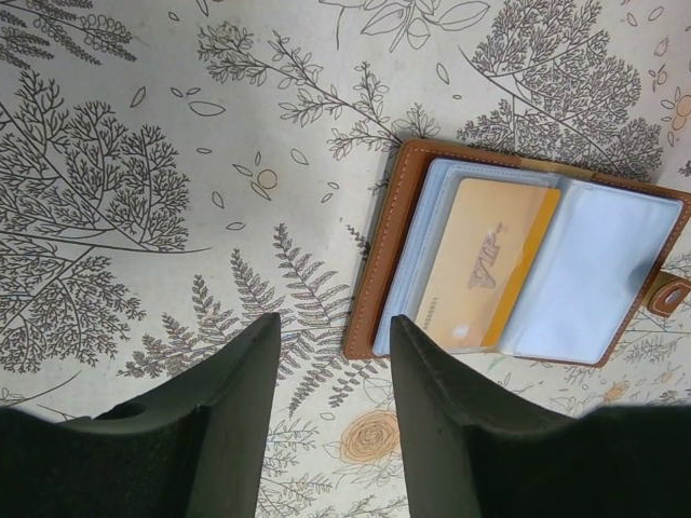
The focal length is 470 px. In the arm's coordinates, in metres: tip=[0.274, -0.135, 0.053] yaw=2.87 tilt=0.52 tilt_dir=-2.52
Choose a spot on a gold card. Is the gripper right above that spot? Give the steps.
Gold card: at (500, 215)
Spot straight below the gripper: (297, 259)
Error right in the picture ~ 0.086 m
Error up in the picture ~ 0.013 m
Picture right, in the arm's axes = (cos(yaw), sin(yaw)) = (cos(2.87), sin(2.87)) = (-0.963, 0.268)
Picture up, in the arm's axes = (-sin(yaw), cos(yaw)) = (-0.268, -0.963)
Move = error right * picture right + error up * picture up = 0.086 * (-0.963, 0.268) + 0.013 * (-0.268, -0.963) = (-0.086, 0.011) m
Target = tip + move = (0.274, -0.135) + (-0.086, 0.011) = (0.188, -0.124) m
Length of the move = sqrt((-0.086)**2 + 0.011**2) = 0.087 m
Lined up (within 0.02 m)? 0.087 >= 0.02, so no
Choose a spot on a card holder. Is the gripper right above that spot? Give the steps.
Card holder: at (665, 288)
Spot straight below the gripper: (297, 259)
Error right in the picture ~ 0.167 m
Error up in the picture ~ -0.024 m
Picture right, in the arm's axes = (cos(yaw), sin(yaw)) = (cos(2.87), sin(2.87)) = (-0.963, 0.268)
Picture up, in the arm's axes = (-sin(yaw), cos(yaw)) = (-0.268, -0.963)
Move = error right * picture right + error up * picture up = 0.167 * (-0.963, 0.268) + (-0.024) * (-0.268, -0.963) = (-0.154, 0.068) m
Target = tip + move = (0.274, -0.135) + (-0.154, 0.068) = (0.120, -0.067) m
Length of the move = sqrt((-0.154)**2 + 0.068**2) = 0.168 m
Lined up (within 0.02 m)? 0.168 >= 0.02, so no
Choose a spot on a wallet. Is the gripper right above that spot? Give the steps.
Wallet: at (510, 261)
Spot straight below the gripper: (297, 259)
Error right in the picture ~ 0.097 m
Error up in the picture ~ -0.011 m
Picture right, in the arm's axes = (cos(yaw), sin(yaw)) = (cos(2.87), sin(2.87)) = (-0.963, 0.268)
Picture up, in the arm's axes = (-sin(yaw), cos(yaw)) = (-0.268, -0.963)
Move = error right * picture right + error up * picture up = 0.097 * (-0.963, 0.268) + (-0.011) * (-0.268, -0.963) = (-0.090, 0.037) m
Target = tip + move = (0.274, -0.135) + (-0.090, 0.037) = (0.184, -0.098) m
Length of the move = sqrt((-0.090)**2 + 0.037**2) = 0.097 m
Lined up (within 0.02 m)? 0.097 >= 0.02, so no
